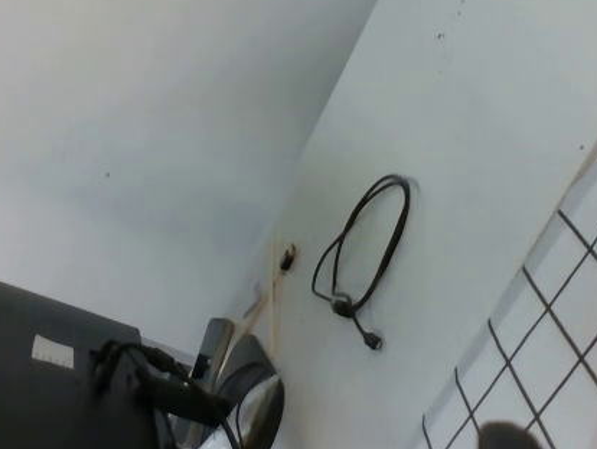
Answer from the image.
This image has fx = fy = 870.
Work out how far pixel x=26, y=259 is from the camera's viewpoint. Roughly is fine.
About 5 ft.
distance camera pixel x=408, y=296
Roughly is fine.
The camera is 2 ft from pixel x=408, y=296.
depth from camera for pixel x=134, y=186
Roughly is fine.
5 ft.
